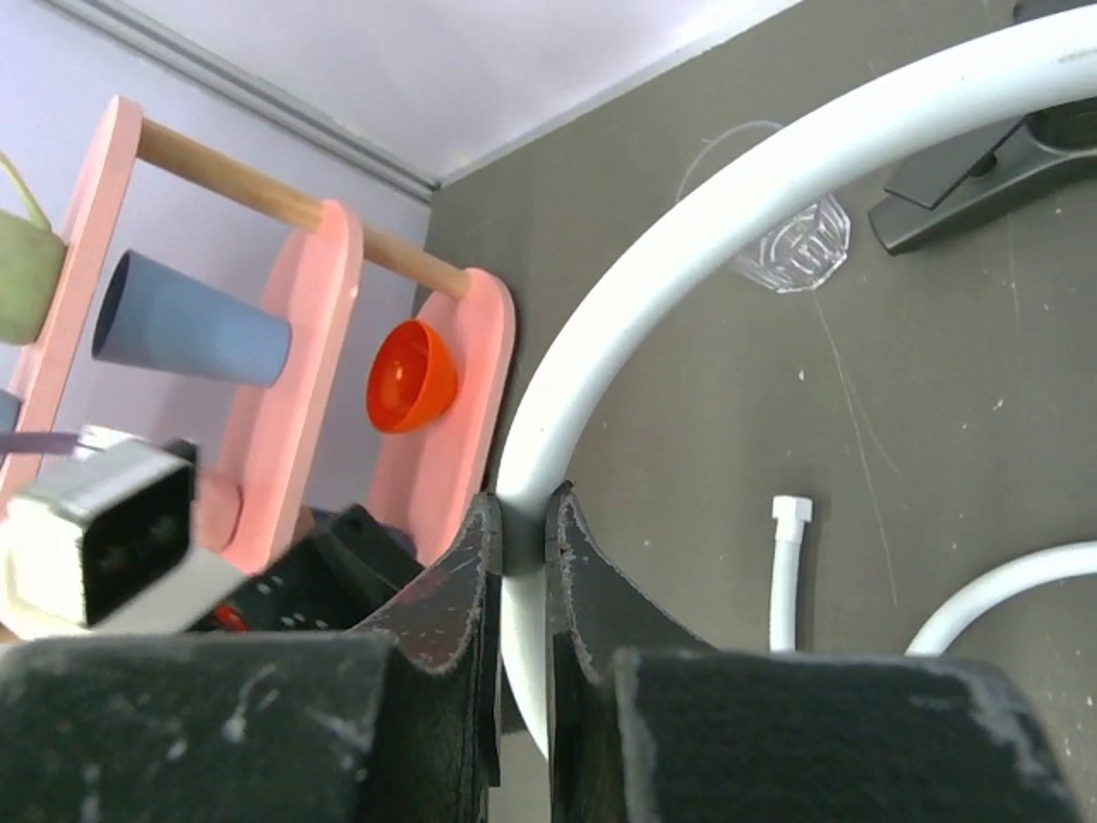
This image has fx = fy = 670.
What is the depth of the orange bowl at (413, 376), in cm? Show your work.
True size ~ 10.8 cm
Edge pixels: (412, 319), (412, 431)
Apparent size = 431 - 319 = 112 px
Depth = focal length * true size / apparent size = 670 * 10.8 / 112 = 64.6 cm
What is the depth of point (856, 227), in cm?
43.0
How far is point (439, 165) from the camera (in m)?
0.878
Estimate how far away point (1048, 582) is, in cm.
31.2
